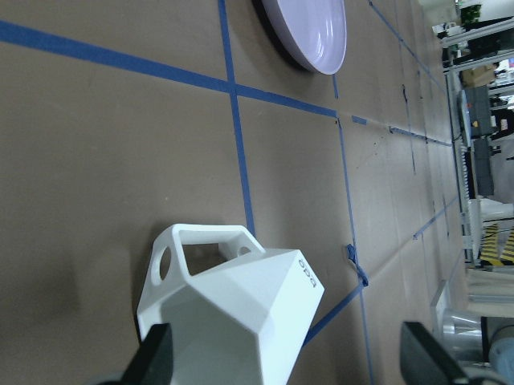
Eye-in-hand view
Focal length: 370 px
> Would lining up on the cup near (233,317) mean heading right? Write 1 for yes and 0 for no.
0
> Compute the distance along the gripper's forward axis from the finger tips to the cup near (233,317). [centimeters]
That'd be 1.8 centimeters.
